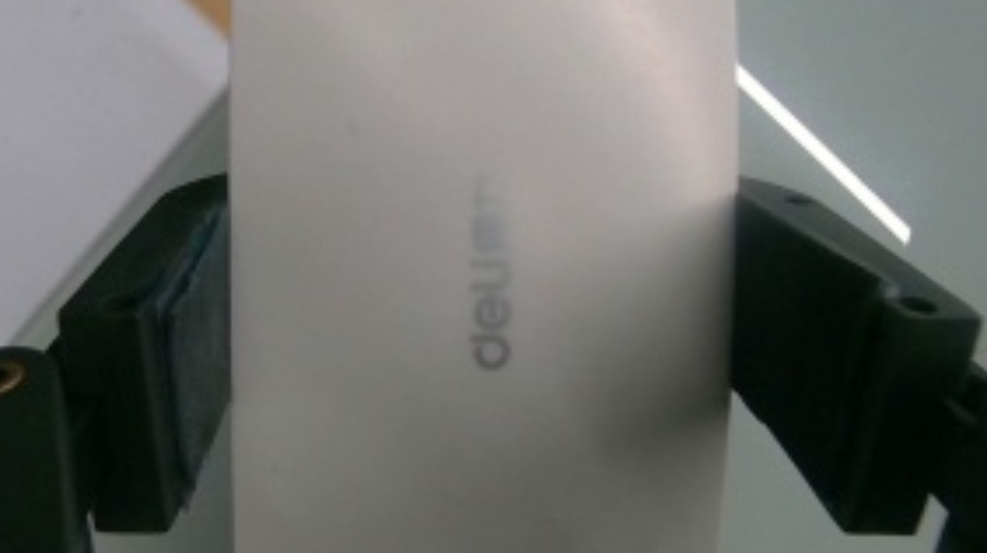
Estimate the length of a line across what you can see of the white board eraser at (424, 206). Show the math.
Real span ≈ 5.9 cm
Endpoints: (232, 206), (729, 206)
Span in the image = 729 - 232 = 497 px
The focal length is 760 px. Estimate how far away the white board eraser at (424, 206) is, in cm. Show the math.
Depth = focal length * real span / span in the image = 760 * 5.9 / 497 = 9.0 cm
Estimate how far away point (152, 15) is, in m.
0.377
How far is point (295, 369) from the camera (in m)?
0.091
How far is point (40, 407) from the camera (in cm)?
6.2
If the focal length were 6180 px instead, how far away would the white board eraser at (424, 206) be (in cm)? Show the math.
Depth = focal length * real span / span in the image = 6180 * 5.9 / 497 = 73.4 cm
